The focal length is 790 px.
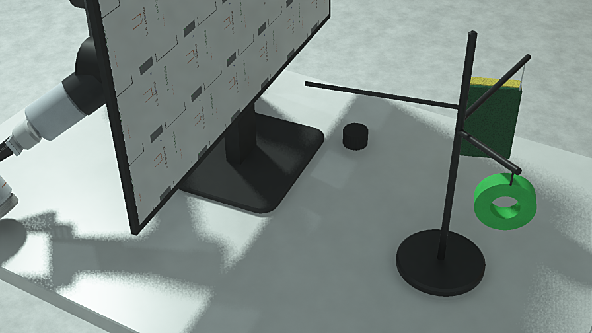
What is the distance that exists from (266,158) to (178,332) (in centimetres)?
34.8

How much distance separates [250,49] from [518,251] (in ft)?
1.528

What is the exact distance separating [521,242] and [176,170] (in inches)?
18.95

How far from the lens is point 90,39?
107.6 cm

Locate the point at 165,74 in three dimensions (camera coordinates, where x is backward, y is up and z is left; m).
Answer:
(-0.926, 0.107, 0.153)

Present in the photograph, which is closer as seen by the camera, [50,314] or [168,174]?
[168,174]

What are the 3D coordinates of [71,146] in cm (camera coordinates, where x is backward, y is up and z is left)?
(-127.7, 3.3, 36.2)

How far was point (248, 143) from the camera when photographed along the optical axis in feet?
4.017

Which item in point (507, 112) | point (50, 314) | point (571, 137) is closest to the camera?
point (507, 112)

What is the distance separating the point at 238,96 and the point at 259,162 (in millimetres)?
138

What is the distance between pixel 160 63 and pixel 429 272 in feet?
1.425

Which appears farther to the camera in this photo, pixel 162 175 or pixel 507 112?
pixel 507 112

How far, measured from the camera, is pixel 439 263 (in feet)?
3.417

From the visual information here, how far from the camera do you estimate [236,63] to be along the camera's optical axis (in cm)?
109.1

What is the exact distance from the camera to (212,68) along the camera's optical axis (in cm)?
103.0

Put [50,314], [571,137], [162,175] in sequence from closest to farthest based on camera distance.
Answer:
[162,175]
[50,314]
[571,137]

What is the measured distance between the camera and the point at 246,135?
121.0 cm

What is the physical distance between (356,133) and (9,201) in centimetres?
52.7

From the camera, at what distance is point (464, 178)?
3.940ft

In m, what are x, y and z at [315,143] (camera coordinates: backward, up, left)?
(-1.258, 0.036, -0.031)

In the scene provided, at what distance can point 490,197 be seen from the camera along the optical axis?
0.854 metres

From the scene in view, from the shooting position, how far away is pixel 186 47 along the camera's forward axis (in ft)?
3.134
